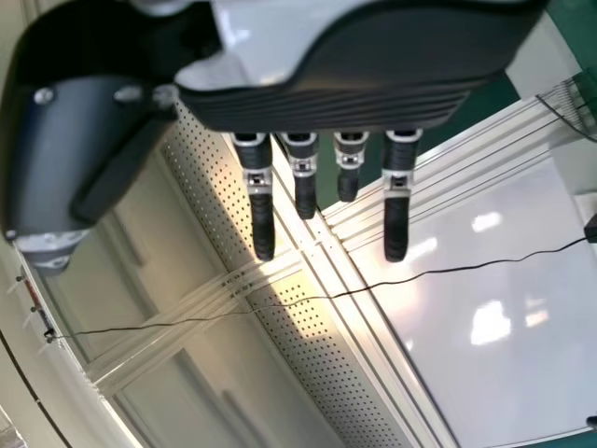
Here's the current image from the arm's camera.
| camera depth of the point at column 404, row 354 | 76.0 cm |
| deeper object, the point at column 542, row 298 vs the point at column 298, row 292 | the point at column 298, row 292 |
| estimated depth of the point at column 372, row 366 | 80.0 cm |
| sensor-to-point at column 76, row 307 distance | 59.6 cm |
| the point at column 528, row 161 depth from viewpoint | 54.6 cm |
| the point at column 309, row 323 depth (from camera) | 85.7 cm |
